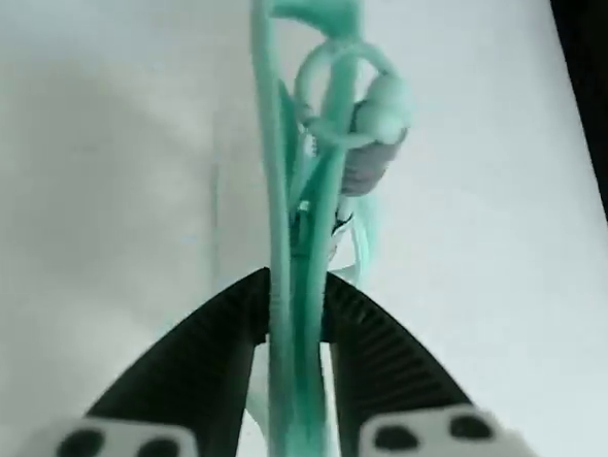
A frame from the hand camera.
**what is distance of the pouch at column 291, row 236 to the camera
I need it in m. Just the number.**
0.134

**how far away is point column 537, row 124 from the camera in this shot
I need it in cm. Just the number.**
42.8

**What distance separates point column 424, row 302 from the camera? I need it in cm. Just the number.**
37.7

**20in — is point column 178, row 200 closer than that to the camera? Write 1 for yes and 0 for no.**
1

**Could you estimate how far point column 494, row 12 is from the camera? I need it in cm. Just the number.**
41.5

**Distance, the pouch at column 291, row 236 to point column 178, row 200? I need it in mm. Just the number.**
193

